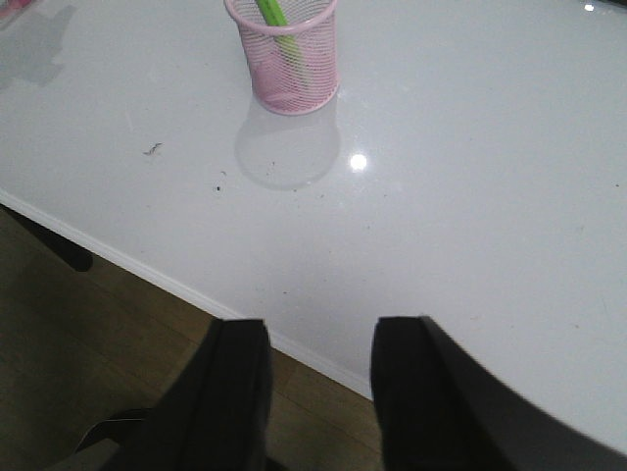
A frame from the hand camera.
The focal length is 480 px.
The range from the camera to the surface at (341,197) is 396 mm.
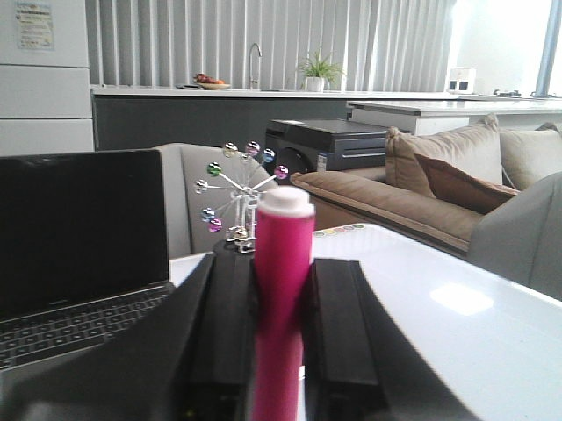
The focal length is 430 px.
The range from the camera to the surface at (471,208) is 1359 mm.
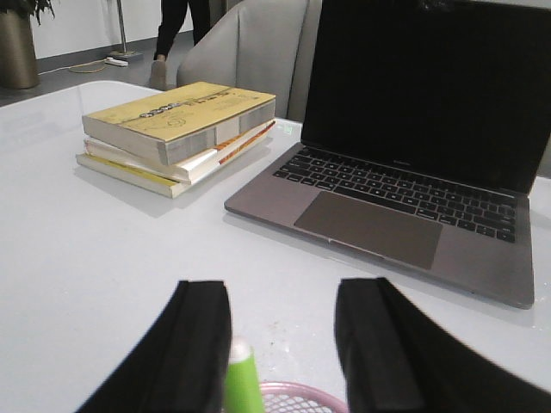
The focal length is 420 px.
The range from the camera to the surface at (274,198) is 477 mm.
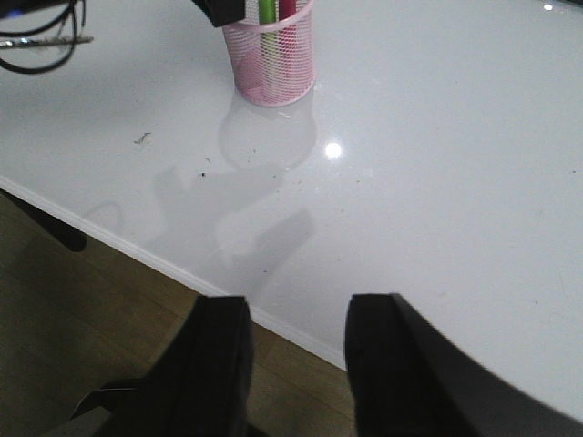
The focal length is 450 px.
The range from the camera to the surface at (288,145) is 417 mm.
